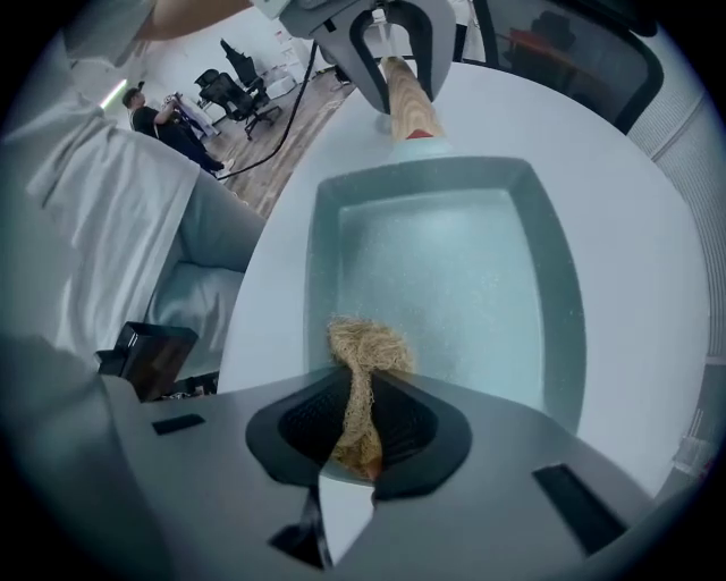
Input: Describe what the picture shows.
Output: A gripper holds a tan fibrous scrubber against a pale green square pan on a white table, while another gripper holds the pan's wooden handle and a person sits in the background.
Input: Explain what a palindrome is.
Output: A palindrome is a word or phrase that reads the same forwards and backwards, such as "level".
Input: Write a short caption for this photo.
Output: Scrubbing a square pan with a gripper
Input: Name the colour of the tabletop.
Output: White
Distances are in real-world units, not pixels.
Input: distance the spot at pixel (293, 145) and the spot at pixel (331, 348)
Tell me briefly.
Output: Just about 1.870 m.
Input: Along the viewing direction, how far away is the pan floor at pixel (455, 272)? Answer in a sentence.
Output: I'd say 0.104 m.
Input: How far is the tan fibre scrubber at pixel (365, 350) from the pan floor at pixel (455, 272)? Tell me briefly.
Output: About 0.079 m apart.
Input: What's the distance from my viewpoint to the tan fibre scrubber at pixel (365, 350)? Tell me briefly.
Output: Maybe 0.113 m.
